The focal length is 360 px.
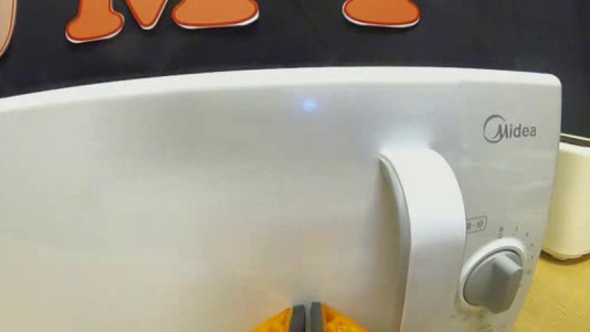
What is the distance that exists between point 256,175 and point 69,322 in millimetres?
138

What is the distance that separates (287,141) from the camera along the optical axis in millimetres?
130

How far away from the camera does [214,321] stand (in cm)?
14.7

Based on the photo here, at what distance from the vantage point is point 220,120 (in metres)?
0.126

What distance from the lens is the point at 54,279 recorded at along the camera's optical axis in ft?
0.439

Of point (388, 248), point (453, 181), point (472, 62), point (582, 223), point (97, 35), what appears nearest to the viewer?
point (453, 181)

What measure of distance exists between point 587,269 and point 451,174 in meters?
0.385

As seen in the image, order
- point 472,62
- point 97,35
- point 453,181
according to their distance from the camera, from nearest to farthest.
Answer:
1. point 453,181
2. point 97,35
3. point 472,62

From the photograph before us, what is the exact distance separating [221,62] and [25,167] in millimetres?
512

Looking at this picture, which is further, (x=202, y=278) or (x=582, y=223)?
(x=582, y=223)

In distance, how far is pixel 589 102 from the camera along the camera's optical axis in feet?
1.803

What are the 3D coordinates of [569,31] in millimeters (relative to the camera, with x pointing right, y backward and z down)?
(609, -553, -333)

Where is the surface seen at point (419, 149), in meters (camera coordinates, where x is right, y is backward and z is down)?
(0.051, -0.137, -0.007)

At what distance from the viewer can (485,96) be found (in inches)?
5.39

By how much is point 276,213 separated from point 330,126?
0.044 m

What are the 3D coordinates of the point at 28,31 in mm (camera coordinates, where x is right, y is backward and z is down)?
(-541, -511, -301)

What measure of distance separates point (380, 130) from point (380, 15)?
54.8cm

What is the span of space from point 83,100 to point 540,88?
8.10 inches

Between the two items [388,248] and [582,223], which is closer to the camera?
[388,248]

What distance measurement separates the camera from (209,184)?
0.429 ft

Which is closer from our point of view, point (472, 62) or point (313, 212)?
point (313, 212)

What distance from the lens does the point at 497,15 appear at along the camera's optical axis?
1.903 ft

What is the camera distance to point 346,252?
14.5cm
